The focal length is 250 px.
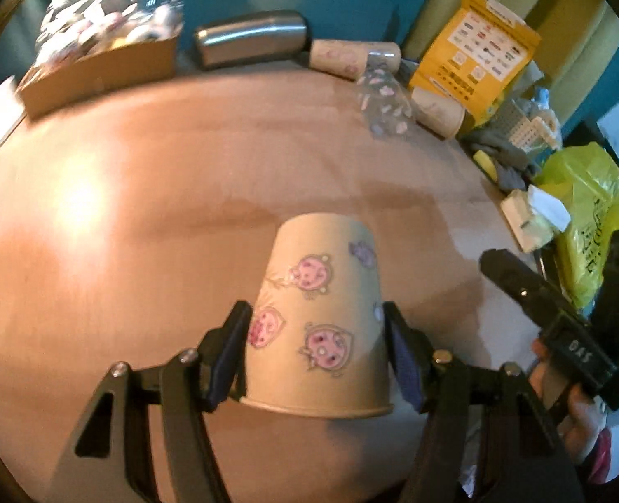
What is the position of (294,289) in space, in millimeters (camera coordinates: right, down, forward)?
(-5, 14, 92)

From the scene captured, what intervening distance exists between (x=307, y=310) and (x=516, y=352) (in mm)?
308

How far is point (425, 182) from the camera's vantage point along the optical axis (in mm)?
274

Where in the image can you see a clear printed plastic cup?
(383, 101)

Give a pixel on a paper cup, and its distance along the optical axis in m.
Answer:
(319, 320), 0.083 m

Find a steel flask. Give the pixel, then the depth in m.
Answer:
[249, 37], 0.238 m

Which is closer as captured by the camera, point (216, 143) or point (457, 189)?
point (216, 143)

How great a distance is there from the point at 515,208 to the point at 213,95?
437 mm

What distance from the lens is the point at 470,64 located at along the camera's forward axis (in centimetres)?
25.8

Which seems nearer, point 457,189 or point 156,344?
point 156,344

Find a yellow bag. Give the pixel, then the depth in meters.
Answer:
(475, 55), 0.243 meters

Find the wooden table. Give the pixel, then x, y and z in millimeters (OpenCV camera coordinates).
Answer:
(150,183), at (-137, -57, 180)

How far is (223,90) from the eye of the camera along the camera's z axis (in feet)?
0.818

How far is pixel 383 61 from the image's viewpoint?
0.341 metres

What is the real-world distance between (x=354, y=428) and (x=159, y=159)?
276 mm

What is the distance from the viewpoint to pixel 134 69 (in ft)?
0.648

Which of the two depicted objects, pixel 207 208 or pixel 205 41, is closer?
pixel 207 208

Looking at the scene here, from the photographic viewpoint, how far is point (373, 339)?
0.085 metres

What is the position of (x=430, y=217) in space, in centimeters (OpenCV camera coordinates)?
(13.1, -3.6, 25.2)

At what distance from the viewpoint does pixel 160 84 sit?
229 millimetres

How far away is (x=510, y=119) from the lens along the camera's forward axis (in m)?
0.317

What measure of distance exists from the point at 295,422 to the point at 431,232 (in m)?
0.218
